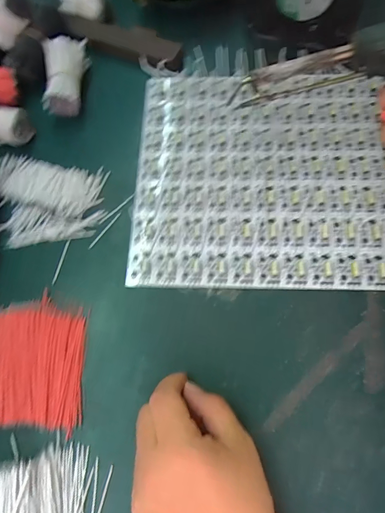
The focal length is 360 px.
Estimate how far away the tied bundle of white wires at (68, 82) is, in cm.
38.5
